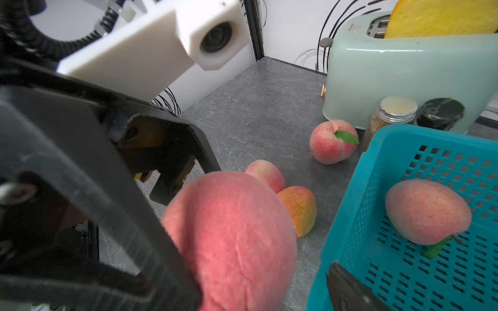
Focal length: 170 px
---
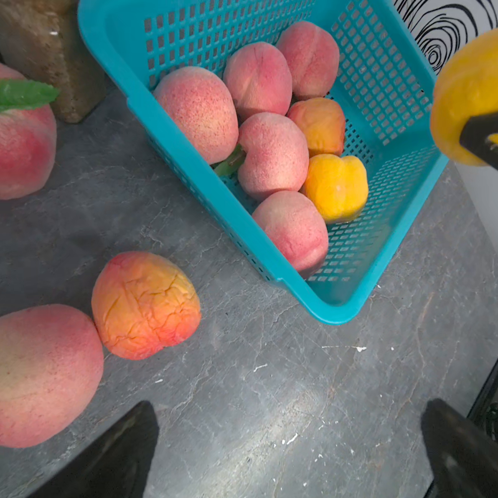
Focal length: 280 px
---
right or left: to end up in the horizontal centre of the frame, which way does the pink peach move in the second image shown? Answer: Right.
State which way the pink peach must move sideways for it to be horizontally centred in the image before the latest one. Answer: Left.
